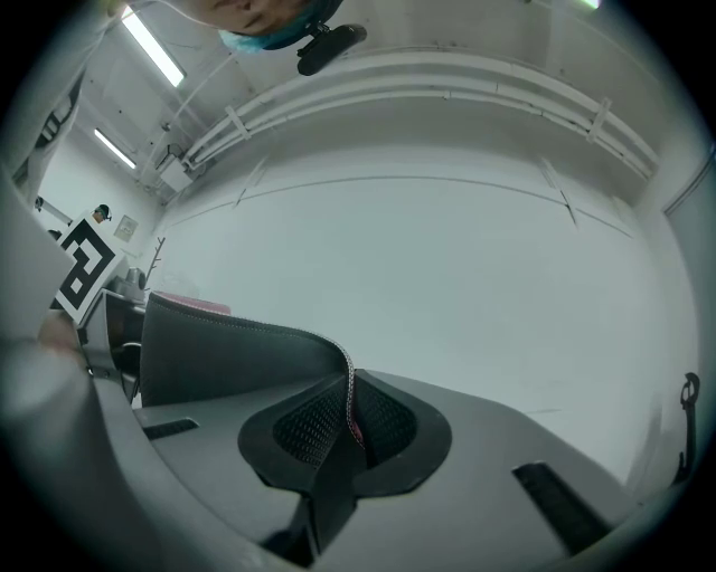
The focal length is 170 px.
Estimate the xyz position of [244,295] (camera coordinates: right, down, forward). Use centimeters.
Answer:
(-62.0, 4.9, 83.2)

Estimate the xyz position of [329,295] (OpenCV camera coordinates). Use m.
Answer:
(-0.116, 0.037, 0.703)

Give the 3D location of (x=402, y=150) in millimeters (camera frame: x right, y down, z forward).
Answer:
(305, -922, 937)

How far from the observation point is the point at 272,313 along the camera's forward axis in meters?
0.746

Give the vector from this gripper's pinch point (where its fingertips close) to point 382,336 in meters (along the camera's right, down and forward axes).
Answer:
(0.098, 0.129, 0.487)

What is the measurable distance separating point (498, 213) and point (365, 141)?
42.45 inches

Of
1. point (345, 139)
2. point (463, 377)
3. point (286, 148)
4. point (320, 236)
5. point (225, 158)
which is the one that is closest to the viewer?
point (463, 377)

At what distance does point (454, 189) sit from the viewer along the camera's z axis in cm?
73.1

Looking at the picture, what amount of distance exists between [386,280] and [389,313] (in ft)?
0.428

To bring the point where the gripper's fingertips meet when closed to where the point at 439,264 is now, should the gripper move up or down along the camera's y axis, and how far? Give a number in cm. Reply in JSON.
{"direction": "up", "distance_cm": 14.3}

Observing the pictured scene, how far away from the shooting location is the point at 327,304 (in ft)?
2.266

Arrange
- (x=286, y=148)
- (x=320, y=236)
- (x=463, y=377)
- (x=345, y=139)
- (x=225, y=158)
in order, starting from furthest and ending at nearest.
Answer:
(x=225, y=158) → (x=286, y=148) → (x=345, y=139) → (x=320, y=236) → (x=463, y=377)

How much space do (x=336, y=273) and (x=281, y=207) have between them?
662 millimetres

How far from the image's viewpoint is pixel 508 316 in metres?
0.495

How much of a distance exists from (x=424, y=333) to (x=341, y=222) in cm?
63.4

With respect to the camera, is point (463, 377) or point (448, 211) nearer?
point (463, 377)

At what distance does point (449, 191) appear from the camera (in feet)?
2.410

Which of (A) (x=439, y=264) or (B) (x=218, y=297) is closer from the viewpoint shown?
(A) (x=439, y=264)

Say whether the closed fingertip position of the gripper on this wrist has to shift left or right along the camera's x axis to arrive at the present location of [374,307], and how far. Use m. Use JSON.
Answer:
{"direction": "right", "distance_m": 0.073}

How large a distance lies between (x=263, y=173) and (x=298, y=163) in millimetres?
388

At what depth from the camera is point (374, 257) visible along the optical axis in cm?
71.0

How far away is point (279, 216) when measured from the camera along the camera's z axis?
963 mm

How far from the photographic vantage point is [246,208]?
3.621 feet

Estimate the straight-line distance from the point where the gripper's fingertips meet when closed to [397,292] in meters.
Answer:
0.555

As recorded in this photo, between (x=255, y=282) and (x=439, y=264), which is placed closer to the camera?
(x=439, y=264)

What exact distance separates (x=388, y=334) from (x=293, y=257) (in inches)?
23.17

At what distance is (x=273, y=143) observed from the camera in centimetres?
153.6
